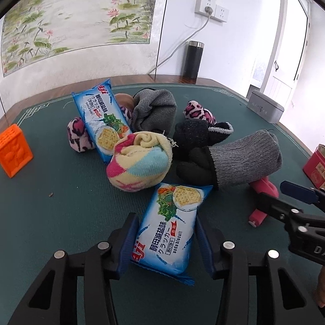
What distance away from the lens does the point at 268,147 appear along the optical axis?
12.2 centimetres

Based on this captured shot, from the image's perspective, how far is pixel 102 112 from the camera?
15.8cm

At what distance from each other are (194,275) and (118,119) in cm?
17.5

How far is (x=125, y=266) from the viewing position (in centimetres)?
6.9

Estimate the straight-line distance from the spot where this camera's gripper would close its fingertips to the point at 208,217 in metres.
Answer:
0.05

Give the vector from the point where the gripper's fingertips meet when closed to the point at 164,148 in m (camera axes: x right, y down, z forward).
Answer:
(-0.001, -0.059, 0.014)

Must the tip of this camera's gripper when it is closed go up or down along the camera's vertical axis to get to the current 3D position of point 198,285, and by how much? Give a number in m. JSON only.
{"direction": "down", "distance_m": 0.055}

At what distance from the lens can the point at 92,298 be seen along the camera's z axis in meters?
0.04

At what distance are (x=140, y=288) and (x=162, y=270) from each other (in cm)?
3.2

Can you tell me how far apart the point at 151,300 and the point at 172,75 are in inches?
30.02

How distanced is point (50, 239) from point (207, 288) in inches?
5.86

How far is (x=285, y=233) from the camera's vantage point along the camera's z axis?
13.1cm

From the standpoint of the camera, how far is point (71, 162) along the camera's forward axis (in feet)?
0.58

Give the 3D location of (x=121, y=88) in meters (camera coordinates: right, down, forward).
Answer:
(-0.122, -0.225, 0.415)

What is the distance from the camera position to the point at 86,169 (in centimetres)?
17.3

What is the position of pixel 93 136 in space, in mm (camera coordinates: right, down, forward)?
(-75, -29, 156)

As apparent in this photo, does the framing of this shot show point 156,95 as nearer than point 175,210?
No

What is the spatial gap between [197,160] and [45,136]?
0.26 m

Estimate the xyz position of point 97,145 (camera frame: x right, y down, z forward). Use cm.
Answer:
(-7.1, -2.0, 15.7)

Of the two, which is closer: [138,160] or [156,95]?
[138,160]

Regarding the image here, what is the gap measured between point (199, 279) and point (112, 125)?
0.18 meters

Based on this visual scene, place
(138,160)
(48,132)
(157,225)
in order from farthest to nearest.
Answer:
(48,132) > (138,160) > (157,225)

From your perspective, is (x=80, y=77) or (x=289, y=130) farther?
(x=80, y=77)

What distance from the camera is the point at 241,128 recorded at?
310 millimetres

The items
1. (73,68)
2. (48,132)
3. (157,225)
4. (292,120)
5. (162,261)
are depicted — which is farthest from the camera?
(292,120)

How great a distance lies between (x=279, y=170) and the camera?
220mm

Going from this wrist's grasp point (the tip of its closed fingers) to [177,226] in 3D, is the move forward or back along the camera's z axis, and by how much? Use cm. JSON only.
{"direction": "back", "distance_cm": 2.1}
